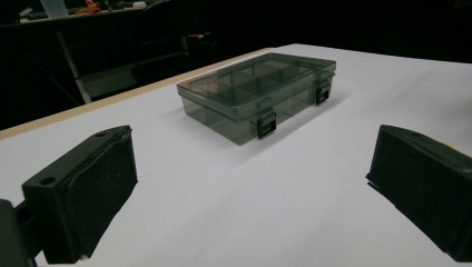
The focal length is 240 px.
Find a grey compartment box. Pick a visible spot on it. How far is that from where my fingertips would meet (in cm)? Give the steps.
Where the fingertips would meet: pixel (257, 137), depth ≈ 11.2 cm
Grey compartment box: pixel (269, 92), depth ≈ 27.9 cm
Forward = object depth - fingertip depth = 27.9 - 11.2 = 16.7 cm
Right of the fingertips ≈ 2.9 cm
Down from the fingertips ≈ -4.9 cm
Total distance = sqrt(forward^2 + right^2 + down^2) = sqrt(16.7^2 + 2.9^2 + (-4.9)^2) = 17.6 cm
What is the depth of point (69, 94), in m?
1.60
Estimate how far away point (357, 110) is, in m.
0.33
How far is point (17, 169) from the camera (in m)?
0.27
